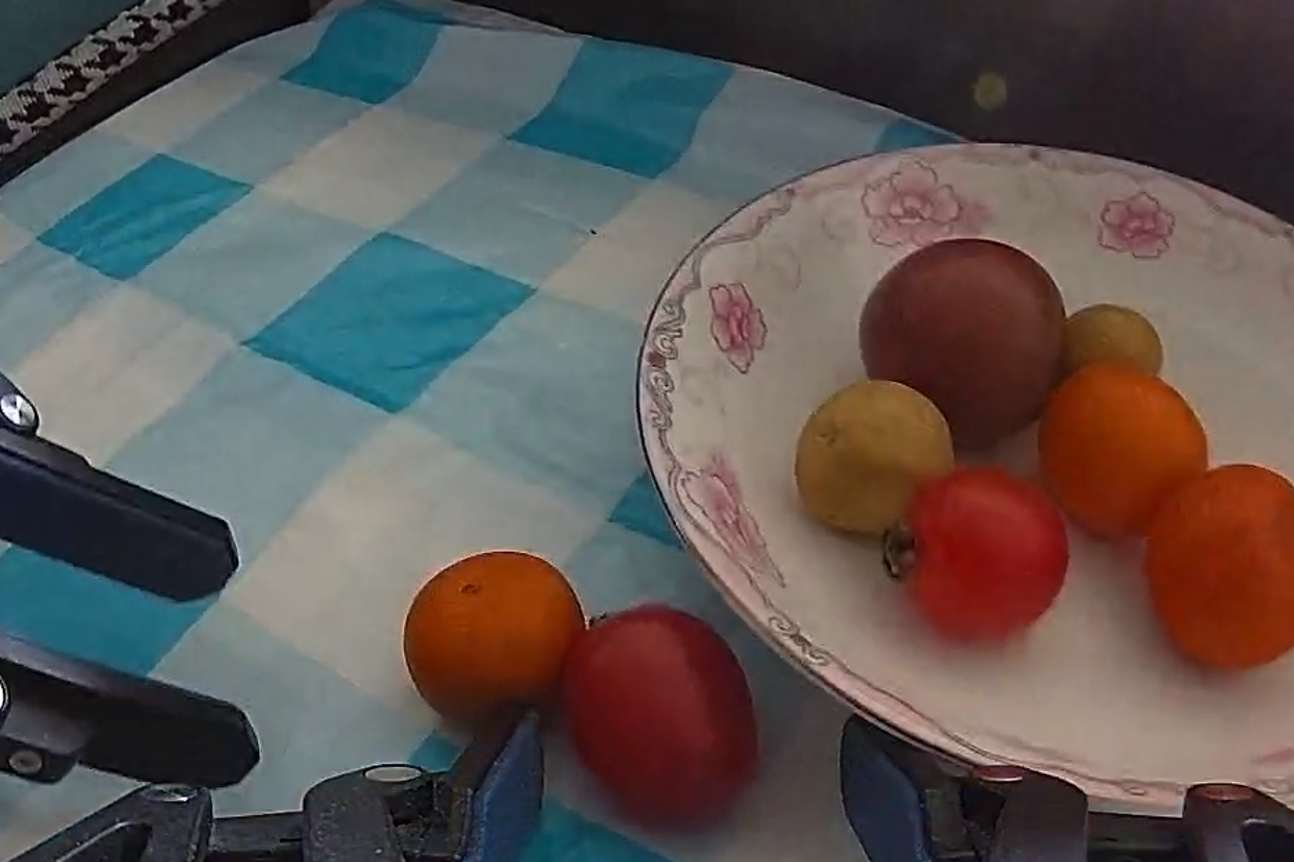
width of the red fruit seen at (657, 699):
3cm
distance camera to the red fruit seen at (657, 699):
15cm
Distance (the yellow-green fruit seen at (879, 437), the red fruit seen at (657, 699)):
6cm
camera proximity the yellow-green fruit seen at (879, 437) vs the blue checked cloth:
the yellow-green fruit
